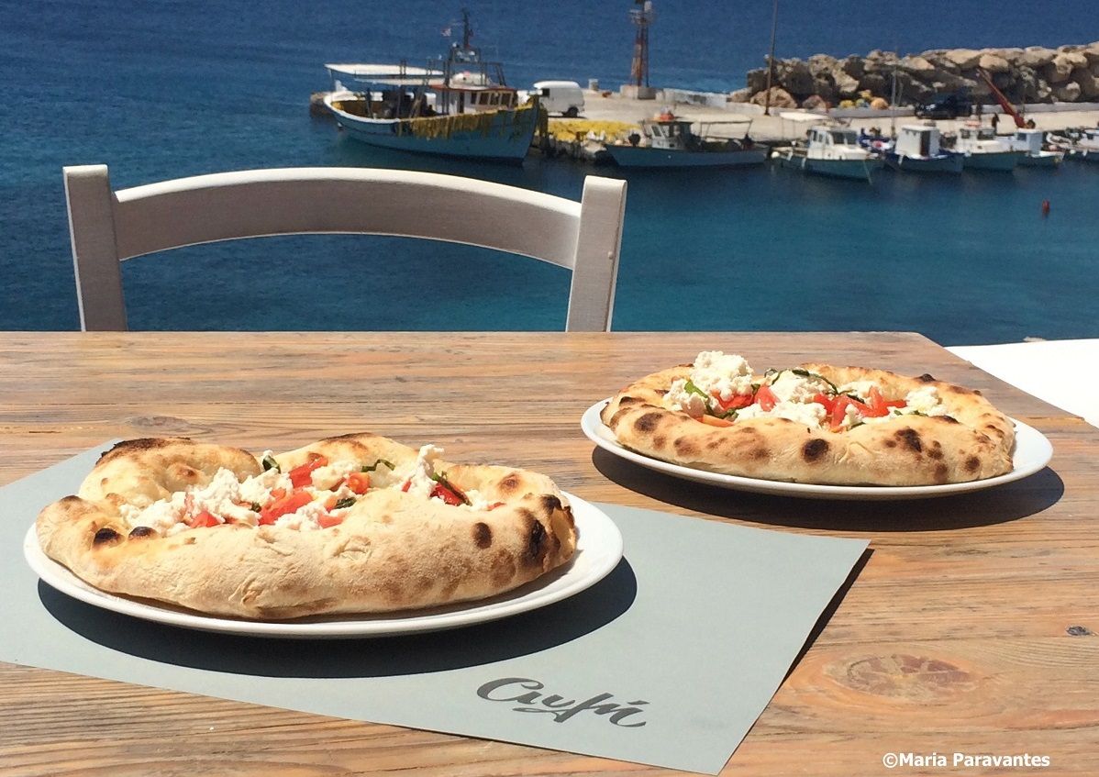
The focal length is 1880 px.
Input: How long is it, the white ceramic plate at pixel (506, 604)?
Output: 0.294 metres.
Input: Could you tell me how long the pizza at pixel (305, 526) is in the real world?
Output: 0.281 metres.
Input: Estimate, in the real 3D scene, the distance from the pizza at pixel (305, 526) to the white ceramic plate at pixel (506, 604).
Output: 0.114 metres.
